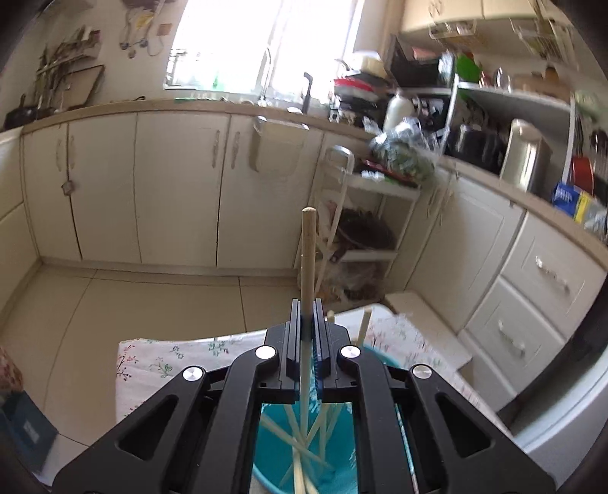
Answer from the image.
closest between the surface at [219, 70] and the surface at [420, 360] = The surface at [420, 360]
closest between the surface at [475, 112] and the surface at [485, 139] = The surface at [485, 139]
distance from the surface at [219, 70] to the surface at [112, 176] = 34.3 in
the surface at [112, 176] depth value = 26.1 in
